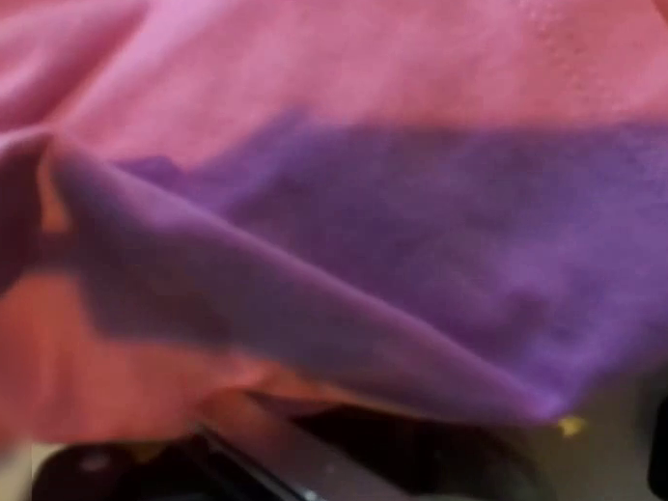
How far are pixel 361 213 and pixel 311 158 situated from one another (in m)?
0.011

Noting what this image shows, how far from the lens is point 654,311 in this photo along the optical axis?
106 mm

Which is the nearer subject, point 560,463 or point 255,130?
point 255,130

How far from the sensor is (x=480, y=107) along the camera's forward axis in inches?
4.30

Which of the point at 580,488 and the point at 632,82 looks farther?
the point at 580,488

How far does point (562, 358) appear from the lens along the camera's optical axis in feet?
0.350

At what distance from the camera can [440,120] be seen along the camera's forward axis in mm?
109

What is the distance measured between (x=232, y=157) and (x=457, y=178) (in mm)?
34

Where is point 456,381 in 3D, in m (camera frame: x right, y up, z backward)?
(0.018, -0.019, -0.104)

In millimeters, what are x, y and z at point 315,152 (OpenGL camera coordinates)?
(-3, 15, -107)

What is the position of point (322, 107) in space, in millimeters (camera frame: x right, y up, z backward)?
(-2, 22, -109)

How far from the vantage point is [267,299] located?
0.103 meters

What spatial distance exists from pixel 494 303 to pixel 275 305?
0.033 m

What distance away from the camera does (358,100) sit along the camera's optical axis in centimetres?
10.9

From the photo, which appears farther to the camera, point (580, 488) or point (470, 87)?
point (580, 488)

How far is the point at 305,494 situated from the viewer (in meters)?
0.094

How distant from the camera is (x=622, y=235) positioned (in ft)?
0.351

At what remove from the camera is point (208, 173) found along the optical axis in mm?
107

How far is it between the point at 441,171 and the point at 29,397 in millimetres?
72

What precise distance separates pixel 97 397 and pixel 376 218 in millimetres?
51

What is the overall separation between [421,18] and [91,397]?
77 mm
